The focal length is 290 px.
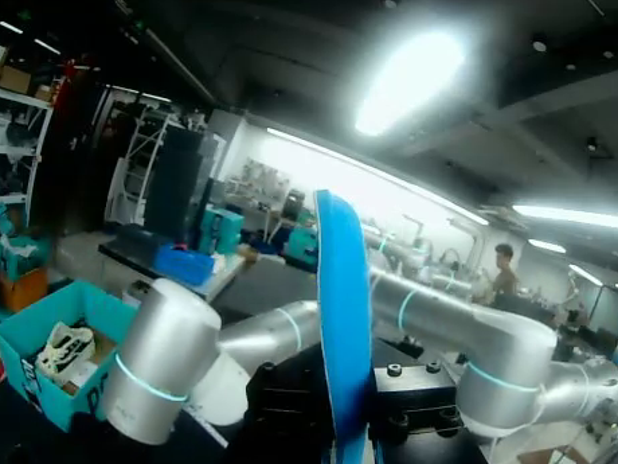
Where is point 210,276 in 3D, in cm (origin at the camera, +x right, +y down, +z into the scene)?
(-59.4, 25.8, 161.3)

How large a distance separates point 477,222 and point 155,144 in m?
6.067

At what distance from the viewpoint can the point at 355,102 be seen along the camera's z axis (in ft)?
14.626

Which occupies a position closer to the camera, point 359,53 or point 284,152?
point 359,53

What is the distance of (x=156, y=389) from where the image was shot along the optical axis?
0.224 meters

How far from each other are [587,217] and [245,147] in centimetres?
649.3

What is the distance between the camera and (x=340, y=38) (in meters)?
2.510

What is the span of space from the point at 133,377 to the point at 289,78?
5.099 m

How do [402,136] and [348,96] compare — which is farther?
[402,136]

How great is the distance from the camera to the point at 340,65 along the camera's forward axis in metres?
3.393

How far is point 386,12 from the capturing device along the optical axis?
6.545 feet

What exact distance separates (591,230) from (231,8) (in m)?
6.904

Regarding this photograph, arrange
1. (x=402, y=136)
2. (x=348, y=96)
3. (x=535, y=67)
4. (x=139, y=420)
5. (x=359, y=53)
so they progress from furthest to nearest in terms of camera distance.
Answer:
(x=402, y=136) → (x=348, y=96) → (x=359, y=53) → (x=535, y=67) → (x=139, y=420)

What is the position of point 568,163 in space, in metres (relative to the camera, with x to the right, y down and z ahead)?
(3.296, -0.934, 2.433)

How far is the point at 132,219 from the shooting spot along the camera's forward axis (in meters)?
3.774

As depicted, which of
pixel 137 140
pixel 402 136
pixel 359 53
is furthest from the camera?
pixel 402 136

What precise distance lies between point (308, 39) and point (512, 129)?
276.9 centimetres

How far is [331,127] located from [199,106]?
117.61 inches

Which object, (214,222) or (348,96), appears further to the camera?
(348,96)

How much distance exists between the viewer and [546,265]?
4477 mm

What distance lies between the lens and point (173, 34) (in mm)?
3082

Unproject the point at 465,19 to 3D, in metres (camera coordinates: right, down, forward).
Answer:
(1.234, -1.838, 1.631)

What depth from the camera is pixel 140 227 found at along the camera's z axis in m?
1.626
